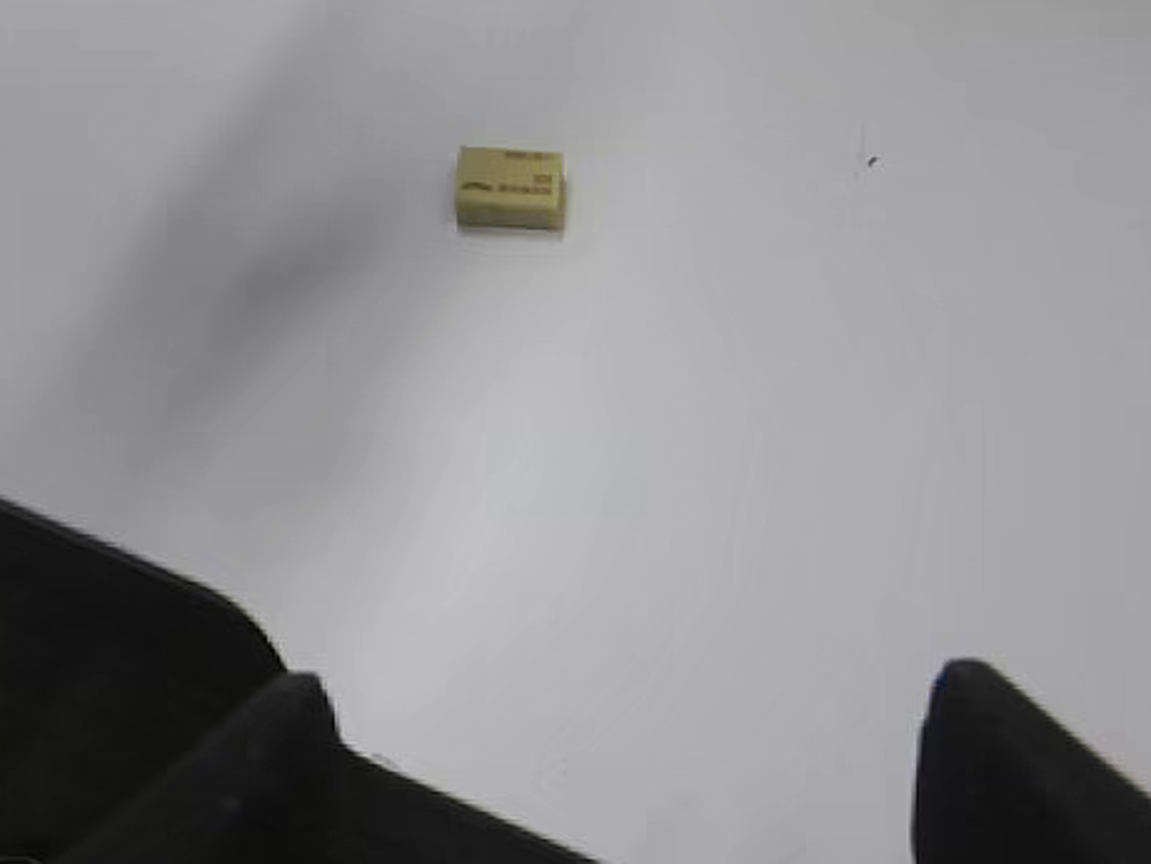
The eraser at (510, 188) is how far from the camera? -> about 366 mm
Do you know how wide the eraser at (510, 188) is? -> about 31 mm
